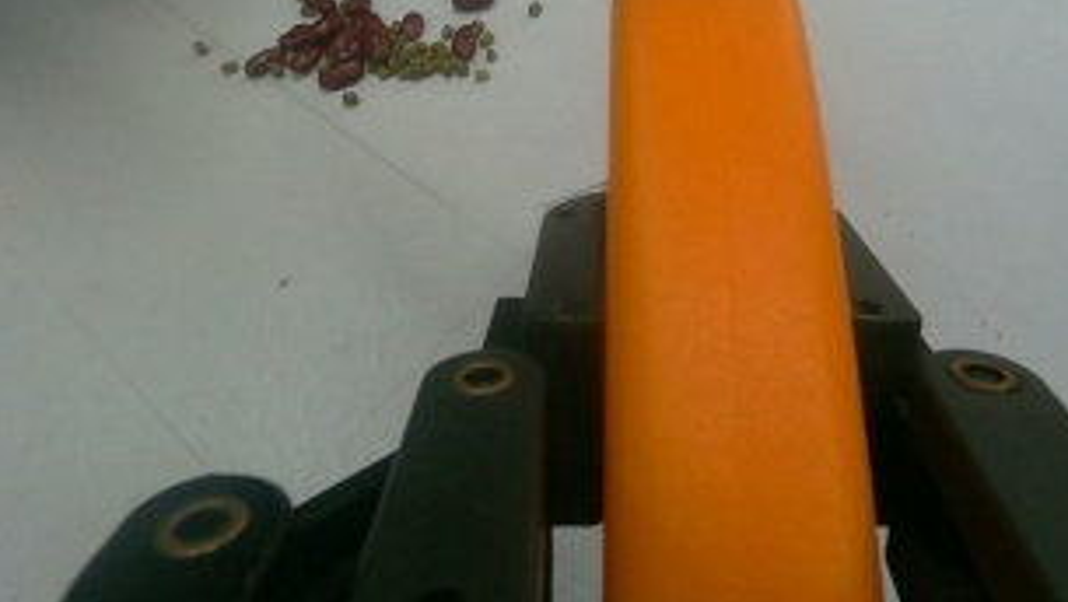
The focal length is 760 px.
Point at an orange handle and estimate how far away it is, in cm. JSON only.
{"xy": [740, 540], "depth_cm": 6.4}
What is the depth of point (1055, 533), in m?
0.05
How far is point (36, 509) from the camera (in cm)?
18.4
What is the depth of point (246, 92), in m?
0.26
